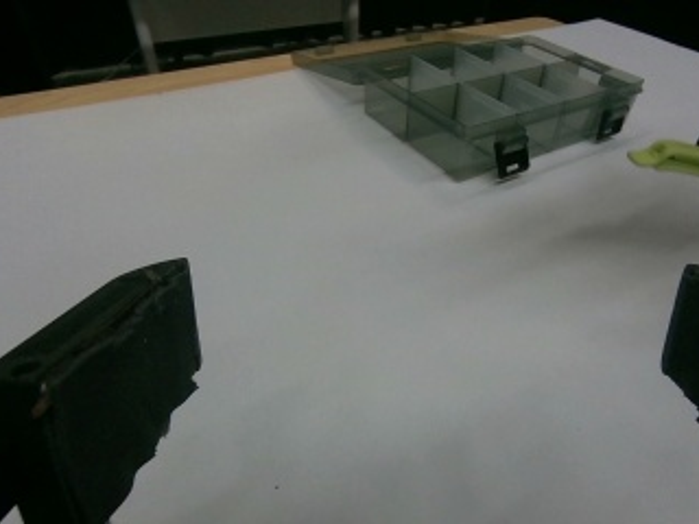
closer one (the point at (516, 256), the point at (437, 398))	the point at (437, 398)
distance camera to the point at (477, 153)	0.32 m
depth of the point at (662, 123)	0.40 m
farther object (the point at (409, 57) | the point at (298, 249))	the point at (409, 57)
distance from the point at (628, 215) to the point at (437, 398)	0.20 m
